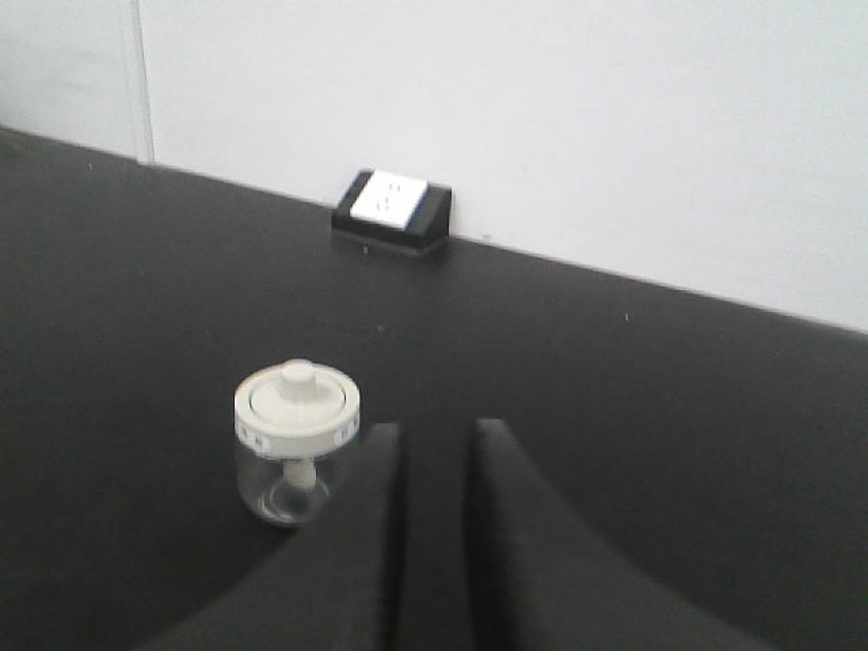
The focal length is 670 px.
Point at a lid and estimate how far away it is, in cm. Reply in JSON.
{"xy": [296, 407], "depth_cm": 42.3}
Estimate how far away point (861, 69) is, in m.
0.68
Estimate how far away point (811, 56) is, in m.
0.70
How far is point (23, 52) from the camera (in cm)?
119.4
